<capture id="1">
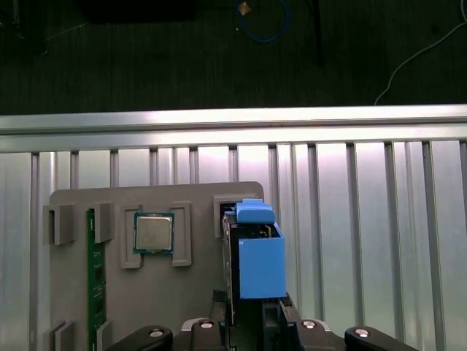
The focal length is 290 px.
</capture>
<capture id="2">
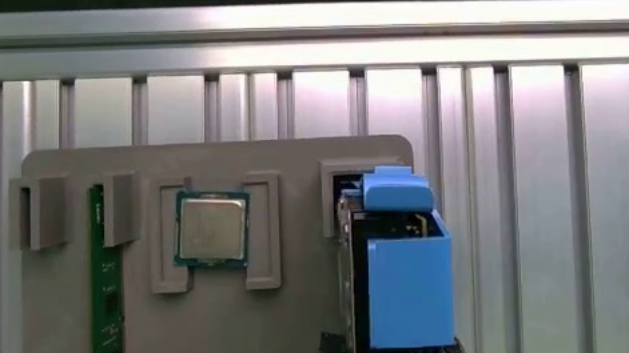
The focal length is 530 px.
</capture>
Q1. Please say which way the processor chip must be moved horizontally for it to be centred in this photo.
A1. right

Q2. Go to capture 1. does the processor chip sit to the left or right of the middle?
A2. left

